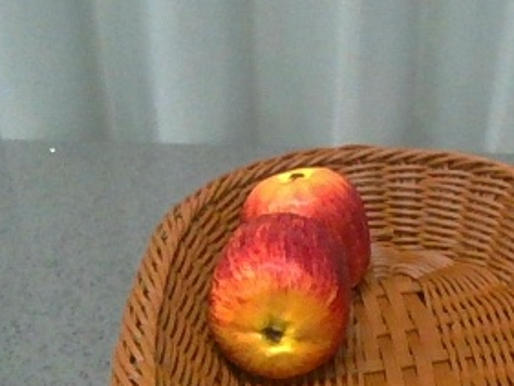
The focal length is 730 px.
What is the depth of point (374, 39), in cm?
63.3
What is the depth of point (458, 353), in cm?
36.5
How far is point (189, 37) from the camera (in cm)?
63.5
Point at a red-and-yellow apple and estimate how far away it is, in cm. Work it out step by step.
Position in the image: (280, 293)
Endpoints: (279, 213), (279, 377)
Apparent size = 377 - 213 = 164 px
Physical size: about 7.5 cm
Depth = focal length * physical size / apparent size = 730 * 7.5 / 164 = 33.4 cm
